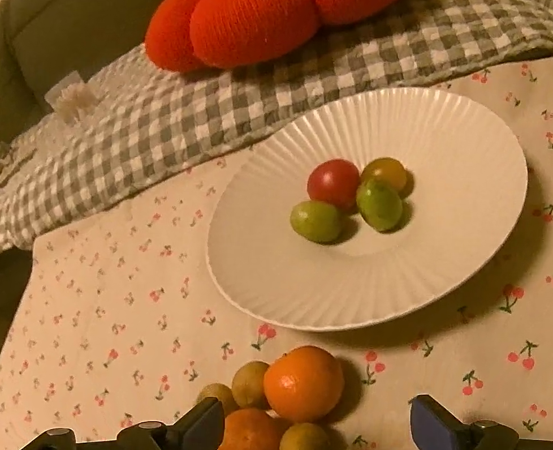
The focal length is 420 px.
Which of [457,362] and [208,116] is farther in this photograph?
[208,116]

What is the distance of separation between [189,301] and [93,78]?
77.9cm

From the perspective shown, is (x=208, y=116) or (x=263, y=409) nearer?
(x=263, y=409)

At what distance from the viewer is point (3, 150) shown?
0.950 meters

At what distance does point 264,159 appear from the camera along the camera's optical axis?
0.337 meters

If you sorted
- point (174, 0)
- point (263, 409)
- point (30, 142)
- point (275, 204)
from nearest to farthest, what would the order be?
point (263, 409) < point (275, 204) < point (174, 0) < point (30, 142)

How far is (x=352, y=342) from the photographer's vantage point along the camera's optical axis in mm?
231

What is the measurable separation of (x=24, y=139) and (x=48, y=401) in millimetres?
882

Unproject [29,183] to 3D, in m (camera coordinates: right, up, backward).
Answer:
(-0.377, 0.080, -0.568)

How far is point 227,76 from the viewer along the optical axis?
44.3 cm

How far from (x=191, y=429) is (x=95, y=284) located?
0.352 m

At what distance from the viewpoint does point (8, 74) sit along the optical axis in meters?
0.989

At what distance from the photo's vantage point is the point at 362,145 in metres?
0.319

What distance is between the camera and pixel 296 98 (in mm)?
397

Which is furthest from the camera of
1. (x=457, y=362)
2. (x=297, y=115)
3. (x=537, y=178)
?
(x=297, y=115)

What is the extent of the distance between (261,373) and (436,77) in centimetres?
28.7

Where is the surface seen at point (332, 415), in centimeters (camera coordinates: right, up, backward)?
(2.9, -10.0, -20.6)

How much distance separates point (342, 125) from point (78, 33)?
2.917 ft

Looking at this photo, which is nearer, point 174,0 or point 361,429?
point 361,429

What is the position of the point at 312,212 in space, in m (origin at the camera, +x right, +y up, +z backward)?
(0.023, 0.008, -0.274)

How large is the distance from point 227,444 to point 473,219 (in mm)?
183

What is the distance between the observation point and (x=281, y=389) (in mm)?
199

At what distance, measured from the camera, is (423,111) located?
0.961 ft
